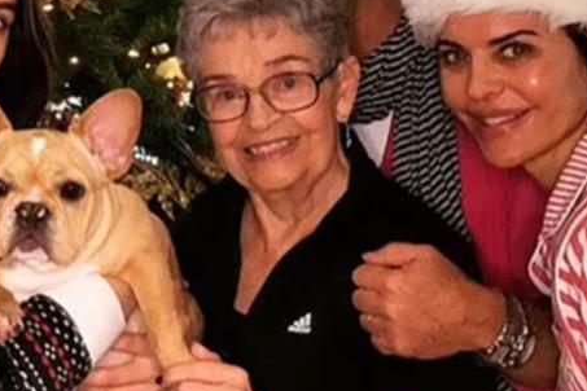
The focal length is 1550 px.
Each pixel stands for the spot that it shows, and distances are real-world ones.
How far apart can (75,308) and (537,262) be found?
55 cm

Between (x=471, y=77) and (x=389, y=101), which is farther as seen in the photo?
(x=389, y=101)

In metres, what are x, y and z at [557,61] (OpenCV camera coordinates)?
(0.31, -0.16, 1.88)

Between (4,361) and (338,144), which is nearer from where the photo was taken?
(4,361)

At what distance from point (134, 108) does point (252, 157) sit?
0.53 feet

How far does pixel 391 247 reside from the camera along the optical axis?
185 cm

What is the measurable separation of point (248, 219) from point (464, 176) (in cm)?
32

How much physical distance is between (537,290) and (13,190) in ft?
2.34

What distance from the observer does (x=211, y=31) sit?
1907 mm

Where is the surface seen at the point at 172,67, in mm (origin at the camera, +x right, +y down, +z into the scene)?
(-251, -266, 3224)

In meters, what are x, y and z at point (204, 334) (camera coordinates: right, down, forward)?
(-0.11, 0.18, 1.97)

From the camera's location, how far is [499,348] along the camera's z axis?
1.91m

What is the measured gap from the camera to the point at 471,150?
2156 mm

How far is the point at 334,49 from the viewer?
1919 millimetres

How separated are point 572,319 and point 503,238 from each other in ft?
1.45

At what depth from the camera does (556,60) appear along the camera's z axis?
1.88 metres

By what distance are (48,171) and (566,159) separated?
627 millimetres

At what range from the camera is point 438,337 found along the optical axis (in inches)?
71.5

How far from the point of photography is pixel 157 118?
3222 millimetres

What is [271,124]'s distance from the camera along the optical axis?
1.88 metres
